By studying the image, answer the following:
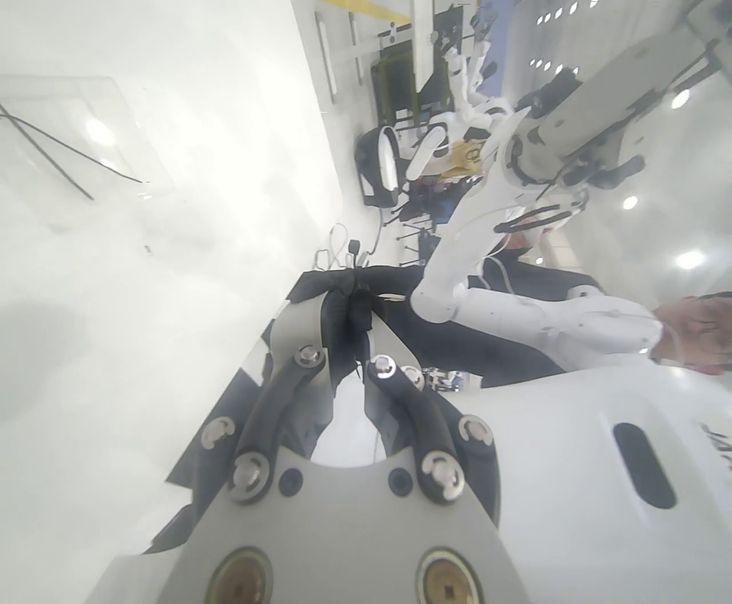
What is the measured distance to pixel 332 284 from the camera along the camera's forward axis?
135mm

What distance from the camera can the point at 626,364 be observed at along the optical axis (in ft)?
1.132

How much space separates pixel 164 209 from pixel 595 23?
23.798 feet

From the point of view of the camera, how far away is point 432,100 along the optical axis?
8.721 feet

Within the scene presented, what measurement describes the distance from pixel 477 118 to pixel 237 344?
7.973 feet

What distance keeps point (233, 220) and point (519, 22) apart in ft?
23.485

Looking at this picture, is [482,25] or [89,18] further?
[482,25]

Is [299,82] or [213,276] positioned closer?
[213,276]

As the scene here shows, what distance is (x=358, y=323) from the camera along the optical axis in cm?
12.0

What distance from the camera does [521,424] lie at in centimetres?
30.6

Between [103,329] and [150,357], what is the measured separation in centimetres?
5.4

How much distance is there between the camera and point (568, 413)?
0.292m

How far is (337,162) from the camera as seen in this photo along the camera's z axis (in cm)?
213.8

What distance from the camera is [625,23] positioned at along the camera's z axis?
3.834m

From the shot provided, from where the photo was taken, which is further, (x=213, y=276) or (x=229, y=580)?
(x=213, y=276)

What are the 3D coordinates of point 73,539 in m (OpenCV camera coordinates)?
(-0.256, 0.220, 0.234)

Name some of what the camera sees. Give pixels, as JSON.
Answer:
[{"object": "tie", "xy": [360, 312]}]

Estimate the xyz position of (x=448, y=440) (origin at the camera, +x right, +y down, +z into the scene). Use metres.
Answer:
(0.025, 0.037, 0.066)
